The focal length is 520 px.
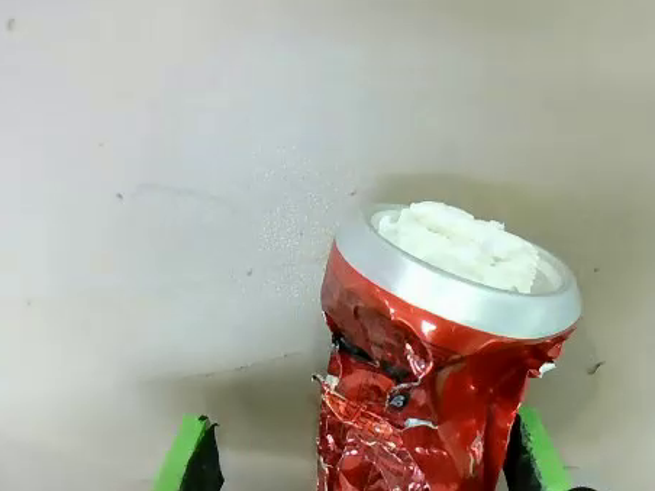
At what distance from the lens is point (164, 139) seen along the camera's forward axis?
0.13m

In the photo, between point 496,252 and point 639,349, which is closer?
point 496,252

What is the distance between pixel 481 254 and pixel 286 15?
0.238 ft

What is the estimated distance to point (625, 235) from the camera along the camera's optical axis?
0.12 m

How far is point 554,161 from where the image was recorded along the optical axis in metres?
0.12

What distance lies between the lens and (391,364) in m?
0.10

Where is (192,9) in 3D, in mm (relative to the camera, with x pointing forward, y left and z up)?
(121, 34, 60)

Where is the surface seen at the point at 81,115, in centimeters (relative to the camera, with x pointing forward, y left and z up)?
(13.2, 6.8, 3.7)

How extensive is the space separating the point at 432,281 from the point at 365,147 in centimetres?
5.0

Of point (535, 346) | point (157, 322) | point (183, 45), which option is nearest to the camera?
point (535, 346)

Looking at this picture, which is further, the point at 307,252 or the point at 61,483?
the point at 61,483

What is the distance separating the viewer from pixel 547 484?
0.10 m

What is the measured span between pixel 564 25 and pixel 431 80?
0.120 ft

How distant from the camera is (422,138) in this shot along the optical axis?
125 mm

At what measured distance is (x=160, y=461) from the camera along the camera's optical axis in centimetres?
16.7

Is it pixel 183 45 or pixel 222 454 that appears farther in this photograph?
pixel 222 454

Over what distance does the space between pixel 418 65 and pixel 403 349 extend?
0.220 feet

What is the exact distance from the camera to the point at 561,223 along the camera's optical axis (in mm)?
127

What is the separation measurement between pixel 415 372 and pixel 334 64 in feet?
0.24

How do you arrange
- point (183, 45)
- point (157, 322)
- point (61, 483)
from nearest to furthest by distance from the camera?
point (183, 45) < point (157, 322) < point (61, 483)

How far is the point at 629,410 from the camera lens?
0.14 m

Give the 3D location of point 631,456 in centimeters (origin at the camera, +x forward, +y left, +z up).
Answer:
(14.6, -10.2, -7.0)

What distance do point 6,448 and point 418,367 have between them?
182mm
